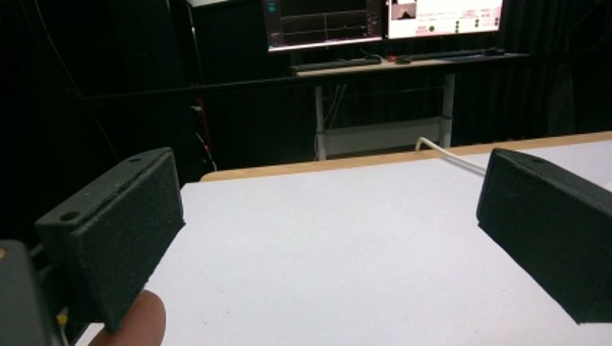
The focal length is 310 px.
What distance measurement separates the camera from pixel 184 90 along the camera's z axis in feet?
3.60

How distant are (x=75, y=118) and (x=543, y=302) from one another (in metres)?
1.38

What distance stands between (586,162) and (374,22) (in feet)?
4.82

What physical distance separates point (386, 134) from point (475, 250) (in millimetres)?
1760

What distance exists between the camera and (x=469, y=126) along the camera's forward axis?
2.36 meters

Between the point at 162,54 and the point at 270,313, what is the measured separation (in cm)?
143.1

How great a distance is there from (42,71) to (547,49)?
2.99m

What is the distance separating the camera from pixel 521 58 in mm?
1199

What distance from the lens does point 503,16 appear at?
1.65m

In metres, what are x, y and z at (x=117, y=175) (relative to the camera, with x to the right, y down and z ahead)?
(-0.047, 0.000, 0.077)

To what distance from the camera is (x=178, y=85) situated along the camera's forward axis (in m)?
1.43

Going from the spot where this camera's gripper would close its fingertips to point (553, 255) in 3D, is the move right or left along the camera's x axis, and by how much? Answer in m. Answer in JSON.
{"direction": "right", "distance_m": 0.049}

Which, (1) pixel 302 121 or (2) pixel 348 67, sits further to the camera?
(1) pixel 302 121

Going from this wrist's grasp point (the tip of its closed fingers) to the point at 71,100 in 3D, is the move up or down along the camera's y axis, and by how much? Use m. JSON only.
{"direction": "up", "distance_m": 0.261}

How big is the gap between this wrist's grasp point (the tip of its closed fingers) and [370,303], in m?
0.15

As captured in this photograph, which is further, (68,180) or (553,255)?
(68,180)

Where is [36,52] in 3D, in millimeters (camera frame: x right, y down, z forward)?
(-856, -384, 989)

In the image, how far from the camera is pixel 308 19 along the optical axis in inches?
63.48

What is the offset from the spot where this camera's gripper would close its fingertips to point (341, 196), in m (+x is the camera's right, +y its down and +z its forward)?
(0.035, 0.028, 0.285)

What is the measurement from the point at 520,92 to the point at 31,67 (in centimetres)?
275.2

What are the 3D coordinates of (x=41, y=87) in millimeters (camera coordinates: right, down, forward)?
(-878, -286, 1029)

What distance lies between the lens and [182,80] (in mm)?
1424

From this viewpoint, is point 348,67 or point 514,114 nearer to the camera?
point 348,67

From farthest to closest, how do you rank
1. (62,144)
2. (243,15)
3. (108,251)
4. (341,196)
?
1. (243,15)
2. (62,144)
3. (341,196)
4. (108,251)

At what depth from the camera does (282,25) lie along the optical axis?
1601 mm

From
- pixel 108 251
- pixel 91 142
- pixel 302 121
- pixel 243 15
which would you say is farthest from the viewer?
pixel 302 121

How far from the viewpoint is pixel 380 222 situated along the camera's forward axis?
330 millimetres
